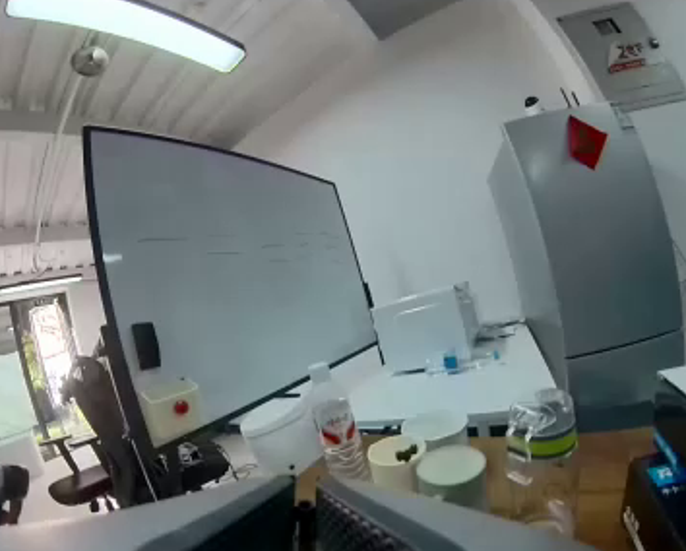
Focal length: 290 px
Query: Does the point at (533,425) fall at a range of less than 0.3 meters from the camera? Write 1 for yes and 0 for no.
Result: 1
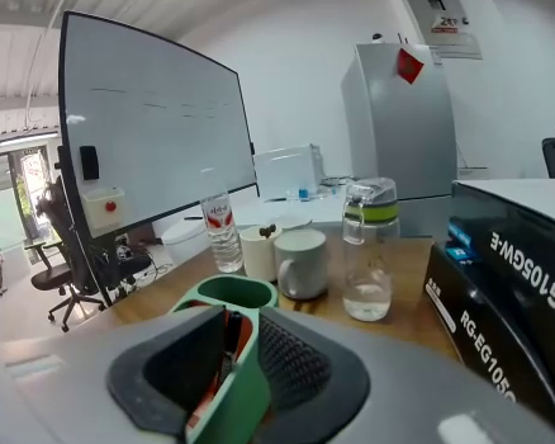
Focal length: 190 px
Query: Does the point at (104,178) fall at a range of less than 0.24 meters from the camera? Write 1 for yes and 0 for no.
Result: 0
